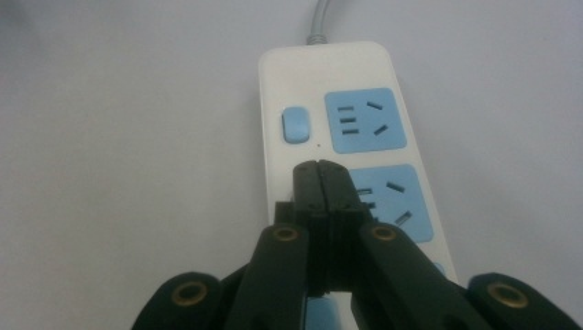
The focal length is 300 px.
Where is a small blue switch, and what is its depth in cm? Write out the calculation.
Location: (294, 117)
Endpoints: (283, 125), (308, 125)
Size in the image = 308 − 283 = 25 px
Actual size ≈ 1.2 cm
Depth = focal length × actual size ÷ size in the image = 300 × 1.2 ÷ 25 = 14.4 cm
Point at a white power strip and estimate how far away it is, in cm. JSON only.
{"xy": [334, 110], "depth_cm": 14.5}
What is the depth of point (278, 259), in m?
0.06
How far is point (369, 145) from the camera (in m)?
0.14
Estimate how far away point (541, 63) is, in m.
0.19
